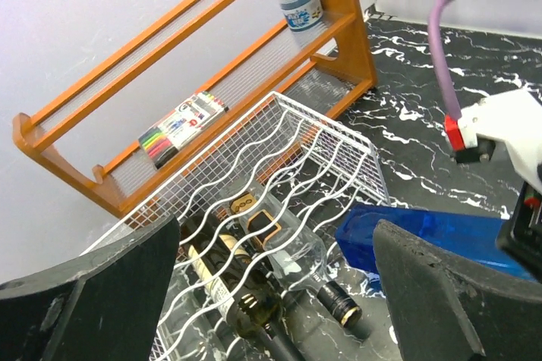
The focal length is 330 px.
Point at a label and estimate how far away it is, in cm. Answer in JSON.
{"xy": [299, 15], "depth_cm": 54.3}
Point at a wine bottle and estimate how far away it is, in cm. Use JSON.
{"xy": [252, 310], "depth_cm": 39.1}
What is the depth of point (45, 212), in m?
0.59
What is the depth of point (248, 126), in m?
0.50
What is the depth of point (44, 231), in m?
0.60
